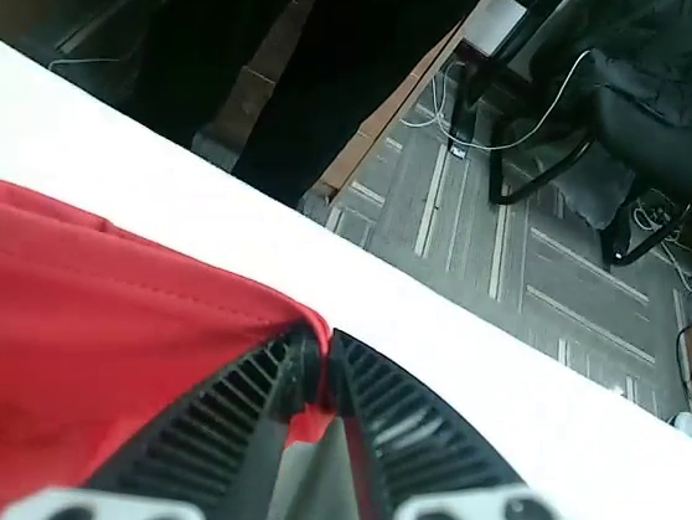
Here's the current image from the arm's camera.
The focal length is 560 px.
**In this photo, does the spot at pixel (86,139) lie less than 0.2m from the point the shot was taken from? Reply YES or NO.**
NO

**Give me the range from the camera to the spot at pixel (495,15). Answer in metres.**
1.75m

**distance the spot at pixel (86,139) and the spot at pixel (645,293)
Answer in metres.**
1.69m

